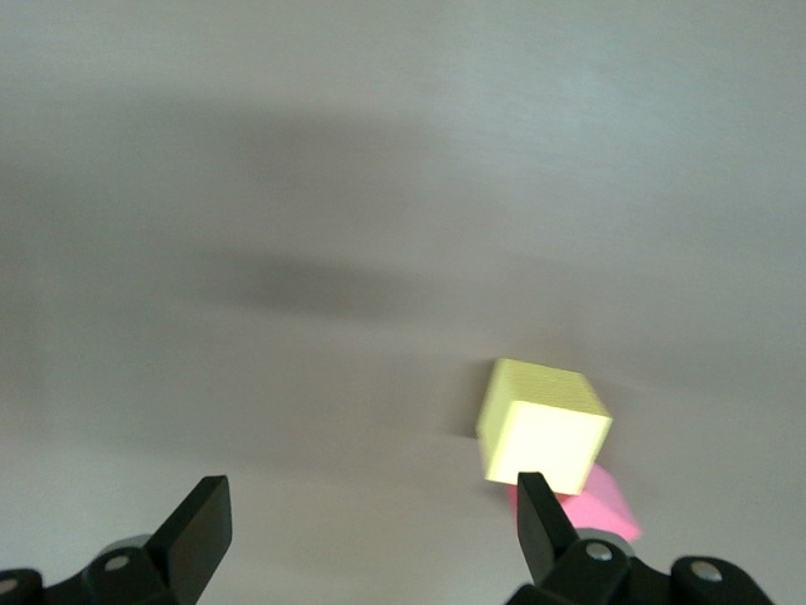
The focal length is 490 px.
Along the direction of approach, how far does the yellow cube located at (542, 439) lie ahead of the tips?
Estimated 13.8 cm.

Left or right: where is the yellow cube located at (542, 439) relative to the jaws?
Right, that's it.

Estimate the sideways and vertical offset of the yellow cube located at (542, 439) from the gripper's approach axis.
Move the gripper 9.8 cm right and 4.2 cm down.

